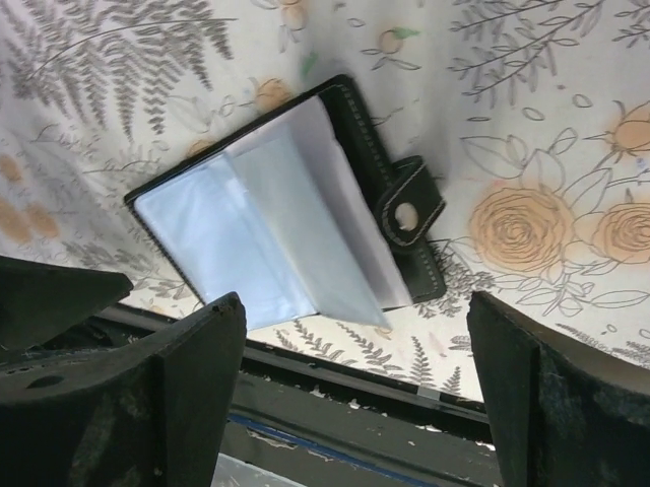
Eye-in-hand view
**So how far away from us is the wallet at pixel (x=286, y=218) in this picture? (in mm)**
about 202 mm

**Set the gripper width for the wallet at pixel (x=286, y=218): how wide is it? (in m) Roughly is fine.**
about 0.10 m

